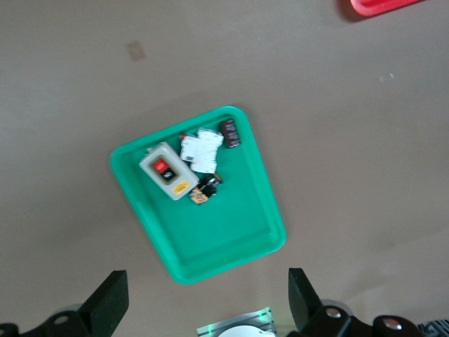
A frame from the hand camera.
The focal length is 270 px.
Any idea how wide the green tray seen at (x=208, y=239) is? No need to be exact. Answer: 263 mm.
